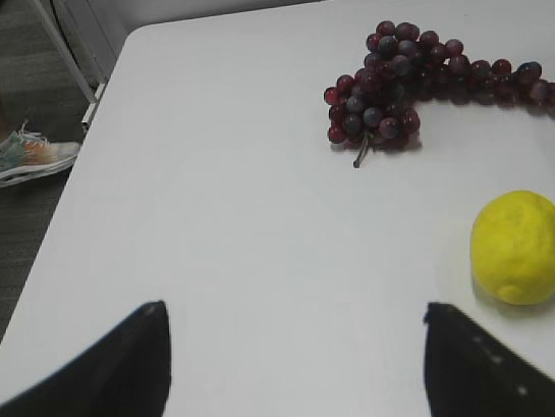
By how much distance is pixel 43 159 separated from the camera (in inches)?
60.02

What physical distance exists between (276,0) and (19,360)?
518mm

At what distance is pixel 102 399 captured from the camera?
8.4cm

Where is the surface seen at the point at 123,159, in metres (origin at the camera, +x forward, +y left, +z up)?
(0.501, 0.153, 0.049)

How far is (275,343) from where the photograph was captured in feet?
1.190

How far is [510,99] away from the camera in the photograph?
49.2cm

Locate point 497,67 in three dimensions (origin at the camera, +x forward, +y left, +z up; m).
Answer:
(0.480, -0.212, 0.135)

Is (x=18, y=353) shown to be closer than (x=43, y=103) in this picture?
Yes

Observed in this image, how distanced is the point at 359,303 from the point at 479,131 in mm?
217

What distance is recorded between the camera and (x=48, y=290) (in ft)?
1.350

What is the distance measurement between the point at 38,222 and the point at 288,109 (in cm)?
117.6

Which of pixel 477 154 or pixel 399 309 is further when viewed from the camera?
pixel 477 154

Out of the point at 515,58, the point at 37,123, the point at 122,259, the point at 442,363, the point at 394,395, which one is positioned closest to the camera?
the point at 442,363

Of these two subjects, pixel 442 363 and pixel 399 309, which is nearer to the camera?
pixel 442 363

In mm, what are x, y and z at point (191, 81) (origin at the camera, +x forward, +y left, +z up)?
(573, 97, 145)

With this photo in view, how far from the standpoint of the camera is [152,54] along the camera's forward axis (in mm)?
614

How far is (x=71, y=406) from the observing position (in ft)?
0.253

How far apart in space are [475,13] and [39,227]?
128.2 cm

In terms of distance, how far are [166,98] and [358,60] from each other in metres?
0.220

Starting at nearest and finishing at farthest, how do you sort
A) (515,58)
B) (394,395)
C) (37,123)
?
(394,395)
(515,58)
(37,123)

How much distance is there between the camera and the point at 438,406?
4.23 inches

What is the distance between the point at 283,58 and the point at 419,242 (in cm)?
29.1

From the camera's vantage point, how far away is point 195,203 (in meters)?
0.455
